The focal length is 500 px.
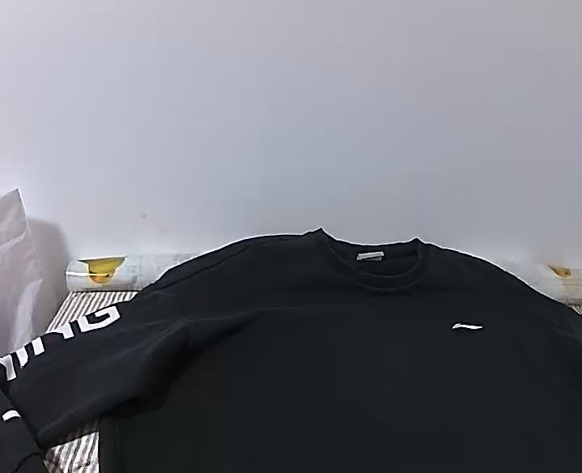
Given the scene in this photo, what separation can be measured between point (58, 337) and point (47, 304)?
0.144 meters

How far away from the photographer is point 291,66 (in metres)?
0.663

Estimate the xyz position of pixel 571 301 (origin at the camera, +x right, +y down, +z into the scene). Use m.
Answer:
(0.459, 0.083, 0.717)

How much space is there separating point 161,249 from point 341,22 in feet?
1.378

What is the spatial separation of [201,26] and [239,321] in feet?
1.332

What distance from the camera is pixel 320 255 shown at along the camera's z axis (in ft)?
2.297

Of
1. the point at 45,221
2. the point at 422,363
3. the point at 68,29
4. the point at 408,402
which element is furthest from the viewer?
the point at 45,221

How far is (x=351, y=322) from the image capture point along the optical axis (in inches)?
23.78

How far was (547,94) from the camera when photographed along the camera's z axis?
2.246ft

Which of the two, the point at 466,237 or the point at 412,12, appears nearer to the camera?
the point at 412,12

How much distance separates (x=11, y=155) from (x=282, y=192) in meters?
0.416

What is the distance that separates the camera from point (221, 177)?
0.705 m

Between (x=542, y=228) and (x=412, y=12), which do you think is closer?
(x=412, y=12)

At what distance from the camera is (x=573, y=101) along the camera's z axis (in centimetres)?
68.8

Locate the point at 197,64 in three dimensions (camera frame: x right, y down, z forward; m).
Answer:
(-0.125, -0.245, 0.655)

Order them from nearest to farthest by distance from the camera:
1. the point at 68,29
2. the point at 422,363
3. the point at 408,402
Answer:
the point at 408,402
the point at 422,363
the point at 68,29

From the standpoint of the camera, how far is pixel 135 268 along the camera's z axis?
26.88 inches

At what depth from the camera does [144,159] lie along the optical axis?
0.689m

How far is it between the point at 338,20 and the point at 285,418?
0.523 m

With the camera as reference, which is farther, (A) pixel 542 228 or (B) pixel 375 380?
(A) pixel 542 228

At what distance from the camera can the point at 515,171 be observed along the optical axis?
721mm

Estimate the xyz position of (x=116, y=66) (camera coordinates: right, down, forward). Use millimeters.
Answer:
(-239, -252, 644)

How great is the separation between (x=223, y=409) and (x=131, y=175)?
394mm
